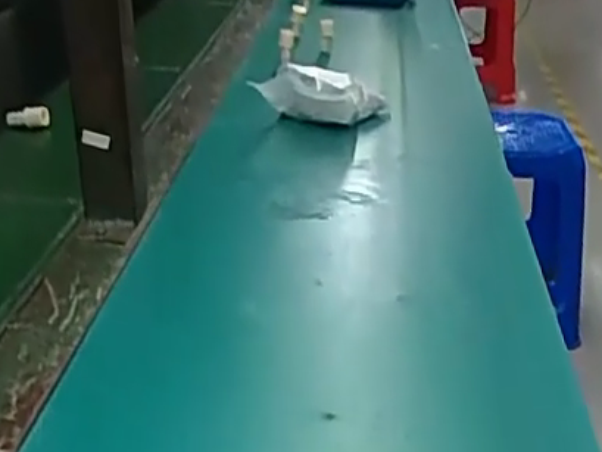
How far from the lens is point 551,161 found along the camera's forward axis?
168.2 centimetres

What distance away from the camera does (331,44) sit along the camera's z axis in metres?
1.11

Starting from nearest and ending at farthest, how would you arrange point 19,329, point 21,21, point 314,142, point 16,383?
point 16,383 < point 19,329 < point 314,142 < point 21,21

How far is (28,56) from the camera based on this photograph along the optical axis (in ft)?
4.10

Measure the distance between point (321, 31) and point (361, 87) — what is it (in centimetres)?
23.8

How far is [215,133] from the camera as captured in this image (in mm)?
793

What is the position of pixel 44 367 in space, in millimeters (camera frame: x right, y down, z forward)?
(-146, 81, 506)

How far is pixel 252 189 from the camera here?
2.375 ft

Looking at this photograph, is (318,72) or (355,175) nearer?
(355,175)

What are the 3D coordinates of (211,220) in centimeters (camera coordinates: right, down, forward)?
(-6.6, -0.4, 65.1)

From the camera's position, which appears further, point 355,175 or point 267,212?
point 355,175

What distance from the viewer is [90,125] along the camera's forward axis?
0.64 metres

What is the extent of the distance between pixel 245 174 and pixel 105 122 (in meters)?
0.14

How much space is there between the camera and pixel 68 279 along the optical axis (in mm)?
602

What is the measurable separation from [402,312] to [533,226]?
46.29 inches

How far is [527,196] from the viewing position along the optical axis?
1.68 meters

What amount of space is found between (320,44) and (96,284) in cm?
60.0

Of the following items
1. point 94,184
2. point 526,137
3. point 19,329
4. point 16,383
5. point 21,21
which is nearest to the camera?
point 16,383

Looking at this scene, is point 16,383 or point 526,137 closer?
point 16,383

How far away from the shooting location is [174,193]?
0.68 metres

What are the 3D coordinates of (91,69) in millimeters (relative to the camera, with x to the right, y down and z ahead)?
(-144, -108, 610)

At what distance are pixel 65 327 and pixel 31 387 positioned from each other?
67 millimetres

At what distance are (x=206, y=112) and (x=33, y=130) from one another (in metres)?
0.17
